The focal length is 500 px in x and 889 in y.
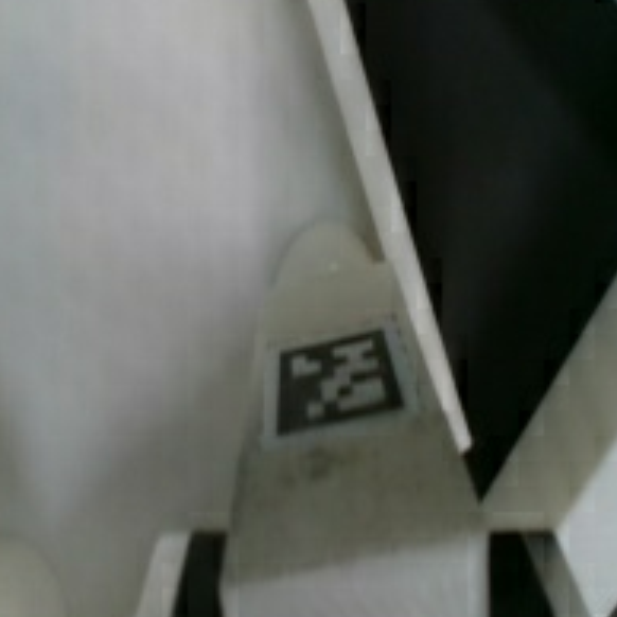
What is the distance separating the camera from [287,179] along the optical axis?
141 millimetres

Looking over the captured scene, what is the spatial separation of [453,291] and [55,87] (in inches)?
4.63

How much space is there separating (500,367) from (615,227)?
0.117 feet

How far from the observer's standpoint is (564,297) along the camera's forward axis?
136 mm

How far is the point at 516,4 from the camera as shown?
12.2 centimetres

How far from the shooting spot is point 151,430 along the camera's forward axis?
0.163 m

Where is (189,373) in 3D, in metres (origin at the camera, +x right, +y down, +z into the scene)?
(-0.038, 0.012, 0.160)

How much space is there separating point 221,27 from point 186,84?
14mm

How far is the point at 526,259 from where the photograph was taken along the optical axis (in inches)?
5.34

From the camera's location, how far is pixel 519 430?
0.147 m

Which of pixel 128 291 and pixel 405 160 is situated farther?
pixel 128 291

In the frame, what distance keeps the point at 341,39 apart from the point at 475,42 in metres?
0.034

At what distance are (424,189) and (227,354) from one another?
0.216 ft

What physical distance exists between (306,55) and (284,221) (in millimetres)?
27

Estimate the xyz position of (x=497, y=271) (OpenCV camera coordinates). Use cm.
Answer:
(5.2, -0.6, 13.8)

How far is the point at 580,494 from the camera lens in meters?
0.122

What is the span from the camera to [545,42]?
12.3 cm

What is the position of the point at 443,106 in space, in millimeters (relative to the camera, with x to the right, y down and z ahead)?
(35, -30, 130)

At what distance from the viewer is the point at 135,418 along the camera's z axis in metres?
0.162

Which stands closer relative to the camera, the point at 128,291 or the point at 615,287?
the point at 615,287
